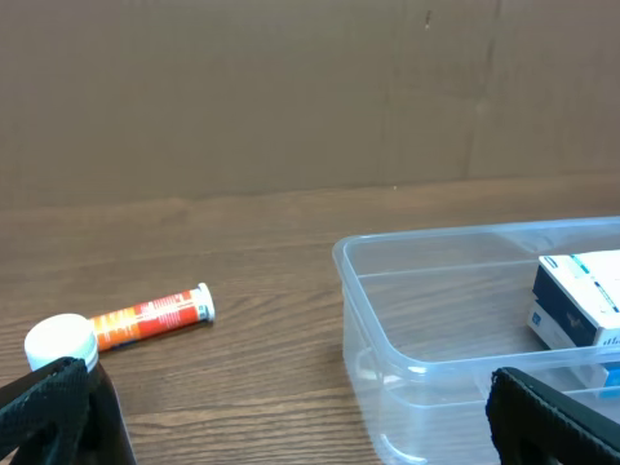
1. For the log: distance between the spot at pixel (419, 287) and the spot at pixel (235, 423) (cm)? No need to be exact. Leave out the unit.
17
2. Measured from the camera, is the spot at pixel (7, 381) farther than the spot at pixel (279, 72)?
nope
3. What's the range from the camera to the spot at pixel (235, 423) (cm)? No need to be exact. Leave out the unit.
28
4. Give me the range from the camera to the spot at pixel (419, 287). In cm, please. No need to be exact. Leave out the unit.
34
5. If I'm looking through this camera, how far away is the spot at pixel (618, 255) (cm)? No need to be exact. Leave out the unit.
33
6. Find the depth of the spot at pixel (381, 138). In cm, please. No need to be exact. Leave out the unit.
62
